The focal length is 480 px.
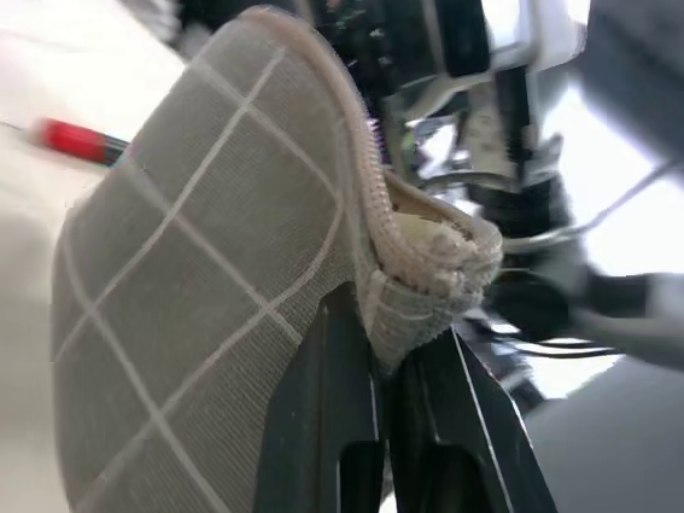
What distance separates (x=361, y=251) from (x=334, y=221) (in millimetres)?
37

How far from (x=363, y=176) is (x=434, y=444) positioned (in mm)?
43

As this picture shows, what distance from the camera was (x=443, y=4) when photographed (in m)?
0.16

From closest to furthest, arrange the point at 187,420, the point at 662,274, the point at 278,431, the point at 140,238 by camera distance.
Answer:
1. the point at 278,431
2. the point at 187,420
3. the point at 140,238
4. the point at 662,274

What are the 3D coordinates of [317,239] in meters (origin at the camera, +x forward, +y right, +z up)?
(0.108, -0.006, 0.004)

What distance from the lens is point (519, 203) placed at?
12.10 inches

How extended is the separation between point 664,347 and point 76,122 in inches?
18.09

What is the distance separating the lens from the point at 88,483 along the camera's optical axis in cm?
12.2

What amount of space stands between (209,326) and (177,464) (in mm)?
31

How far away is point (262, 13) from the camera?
0.455 ft

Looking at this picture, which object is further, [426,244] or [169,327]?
[169,327]

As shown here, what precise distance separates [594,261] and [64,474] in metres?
0.33

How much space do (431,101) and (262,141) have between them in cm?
9.6

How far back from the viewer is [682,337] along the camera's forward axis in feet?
1.01

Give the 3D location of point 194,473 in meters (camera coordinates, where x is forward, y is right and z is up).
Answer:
(0.097, -0.031, -0.045)

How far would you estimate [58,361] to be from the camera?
0.517ft

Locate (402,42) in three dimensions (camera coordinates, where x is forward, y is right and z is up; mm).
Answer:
(177, 22, 79)

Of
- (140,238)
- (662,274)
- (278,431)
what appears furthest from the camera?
(662,274)

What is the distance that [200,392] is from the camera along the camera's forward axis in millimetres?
106

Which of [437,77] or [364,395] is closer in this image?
[364,395]

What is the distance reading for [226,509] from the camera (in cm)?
9.1

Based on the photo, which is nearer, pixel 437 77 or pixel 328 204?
pixel 328 204

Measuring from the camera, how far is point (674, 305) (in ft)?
1.02
